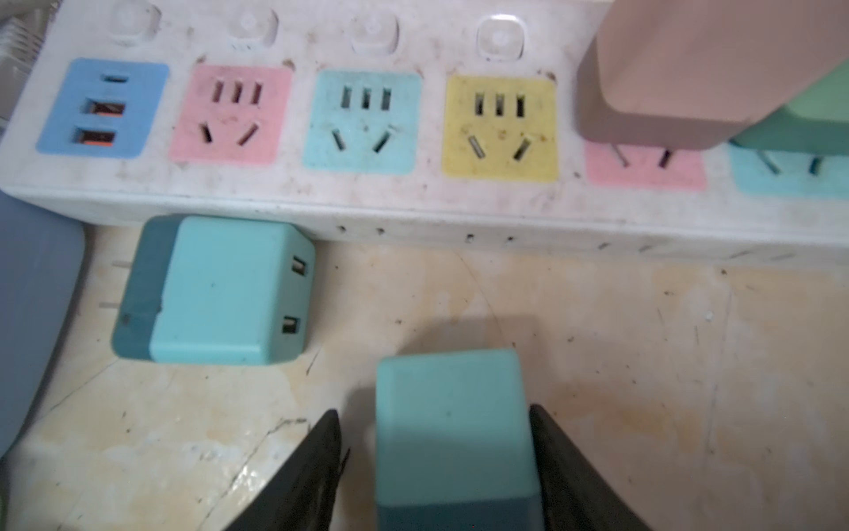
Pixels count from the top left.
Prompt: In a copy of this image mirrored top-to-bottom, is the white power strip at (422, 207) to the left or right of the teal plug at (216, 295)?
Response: Right

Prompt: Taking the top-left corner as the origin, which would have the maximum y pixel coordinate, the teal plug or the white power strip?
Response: The teal plug

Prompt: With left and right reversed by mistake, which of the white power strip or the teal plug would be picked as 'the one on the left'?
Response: The white power strip

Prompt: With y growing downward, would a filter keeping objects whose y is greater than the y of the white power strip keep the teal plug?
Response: Yes

